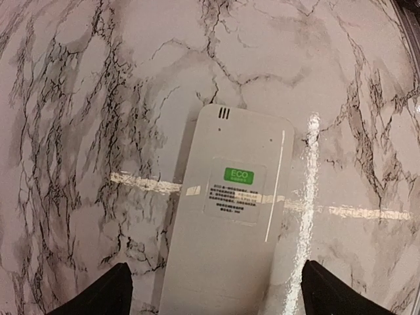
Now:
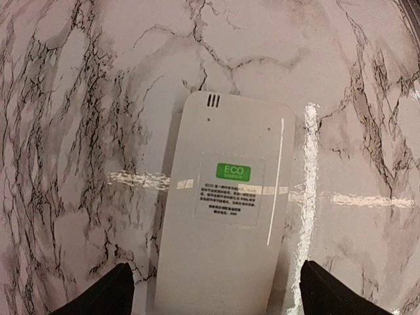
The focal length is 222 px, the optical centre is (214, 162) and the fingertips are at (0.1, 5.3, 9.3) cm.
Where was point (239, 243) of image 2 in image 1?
[241, 238]
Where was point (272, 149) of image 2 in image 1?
[272, 158]
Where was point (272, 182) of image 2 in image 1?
[271, 186]
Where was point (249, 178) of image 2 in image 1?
[252, 181]
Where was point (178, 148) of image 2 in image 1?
[191, 153]
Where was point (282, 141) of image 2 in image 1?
[282, 151]
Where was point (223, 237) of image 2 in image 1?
[227, 232]
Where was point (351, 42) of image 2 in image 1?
[350, 62]
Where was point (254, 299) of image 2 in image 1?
[252, 291]
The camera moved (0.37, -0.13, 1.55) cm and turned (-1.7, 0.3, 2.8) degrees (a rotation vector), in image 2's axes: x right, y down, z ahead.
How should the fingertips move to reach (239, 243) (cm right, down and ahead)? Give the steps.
In image 1: (241, 238)
Lens distortion: small
Without the rotation = (241, 238) rotated by (1.7, -0.3, -2.8) degrees = (243, 229)
Shift in y = 229 − 243 = -14 px
Pixels from centre = 229 − 162 = 67 px
Depth = (focal length × move down − pixels from centre × move ahead) ÷ shift = (222 × (-0.13) − 67 × 1.55) ÷ (-14) = (-28.86 − 103.85) ÷ (-14) = -132.71 ÷ (-14) = 9.5 cm
Right of the camera ≈ 1.2 cm
Down from the camera ≈ 3.6 cm
Offset = (right, down, depth) − fingertips = (1.2, 3.6, 9.5) − (0.1, 5.3, 9.3) = (1.1, -1.7, 0.2) cm
Would closing now pinch that exact spot? maybe
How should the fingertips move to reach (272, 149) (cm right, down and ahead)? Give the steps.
In image 1: (272, 158)
Lens distortion: small
Without the rotation = (272, 158) rotated by (1.7, -0.3, -2.8) degrees = (270, 149)
Shift in x = 270 − 272 = -2 px, too small to triangulate
Depth by eye ≈ 9.8 cm
Right of the camera = (x − centre x) × depth ÷ focal length = (272 − 214) × 9.8 ÷ 222 = 2.6 cm
Down from the camera = (y − centre y) × depth ÷ focal length = (149 − 162) × 9.8 ÷ 222 = -0.6 cm
Offset = (right, down, depth) − fingertips = (2.6, -0.6, 9.8) − (0.1, 5.3, 9.3) = (2.5, -5.9, 0.5) cm
Would closing now pinch that exact spot? no
